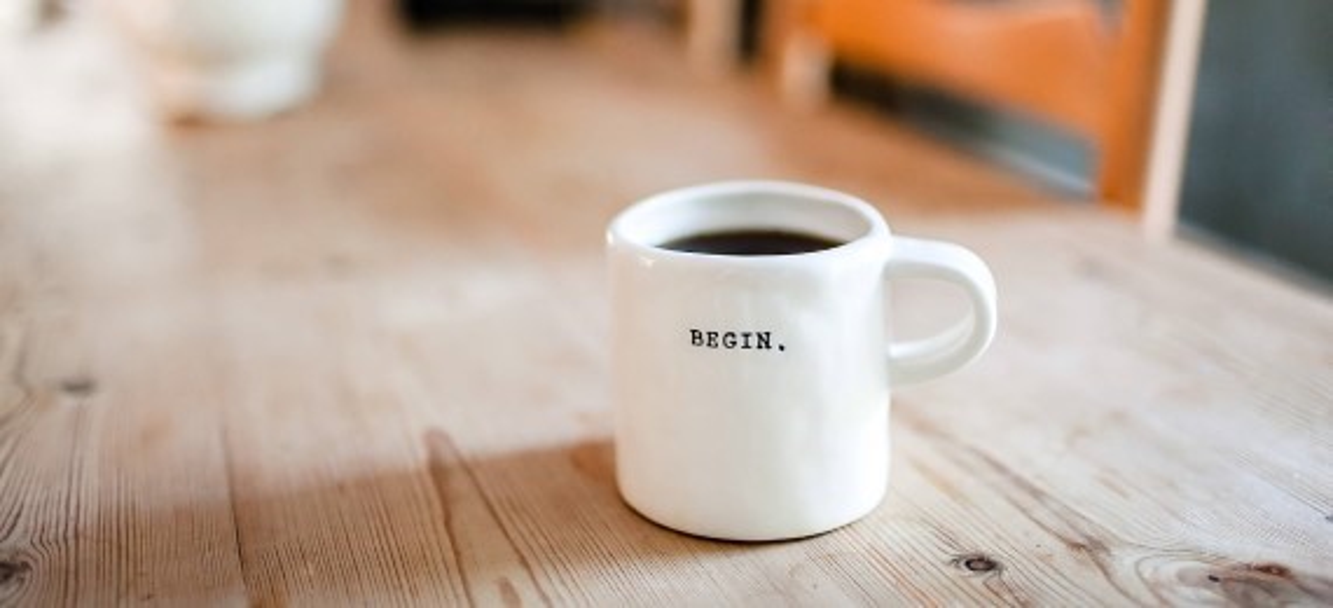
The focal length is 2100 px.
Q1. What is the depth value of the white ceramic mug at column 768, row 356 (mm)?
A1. Around 624mm.

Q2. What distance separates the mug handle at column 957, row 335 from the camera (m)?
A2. Around 0.657m.

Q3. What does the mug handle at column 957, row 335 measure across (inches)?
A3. Around 1.4in.

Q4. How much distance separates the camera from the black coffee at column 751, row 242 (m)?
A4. Around 0.675m.

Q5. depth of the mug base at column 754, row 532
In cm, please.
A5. Around 64.6cm.

